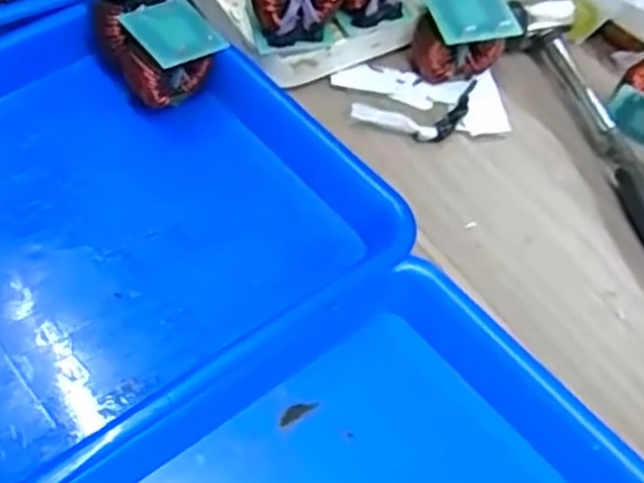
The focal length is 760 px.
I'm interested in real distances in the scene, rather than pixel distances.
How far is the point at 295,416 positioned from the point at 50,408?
0.118m

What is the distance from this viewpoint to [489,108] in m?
0.510

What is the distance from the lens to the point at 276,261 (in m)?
0.411

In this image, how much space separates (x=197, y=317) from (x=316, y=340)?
6.1 centimetres

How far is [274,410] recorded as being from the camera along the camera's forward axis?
36.2cm

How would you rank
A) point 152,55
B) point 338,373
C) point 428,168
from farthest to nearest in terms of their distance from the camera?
point 428,168 > point 152,55 > point 338,373

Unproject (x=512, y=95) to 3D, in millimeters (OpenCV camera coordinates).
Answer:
(112, -88, 528)

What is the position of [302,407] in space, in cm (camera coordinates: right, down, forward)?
(-1.0, 8.1, 36.7)

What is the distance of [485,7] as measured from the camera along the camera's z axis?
0.505 metres

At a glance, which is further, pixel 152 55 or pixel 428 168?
pixel 428 168

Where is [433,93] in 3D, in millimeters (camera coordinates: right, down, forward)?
(64, -89, 514)

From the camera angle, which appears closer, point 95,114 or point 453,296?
point 453,296

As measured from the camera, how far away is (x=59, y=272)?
1.254 feet

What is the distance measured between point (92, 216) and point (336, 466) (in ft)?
0.607

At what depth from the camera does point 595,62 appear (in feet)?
1.866

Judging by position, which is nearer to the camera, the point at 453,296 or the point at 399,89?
the point at 453,296

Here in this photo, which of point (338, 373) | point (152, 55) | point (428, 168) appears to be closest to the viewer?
point (338, 373)

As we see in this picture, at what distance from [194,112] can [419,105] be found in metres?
0.140

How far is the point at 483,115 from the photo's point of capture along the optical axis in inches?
19.88

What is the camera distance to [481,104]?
20.06 inches

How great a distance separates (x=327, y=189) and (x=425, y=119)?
98mm

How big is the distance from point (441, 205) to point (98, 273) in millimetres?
199

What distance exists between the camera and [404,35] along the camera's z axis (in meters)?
0.522
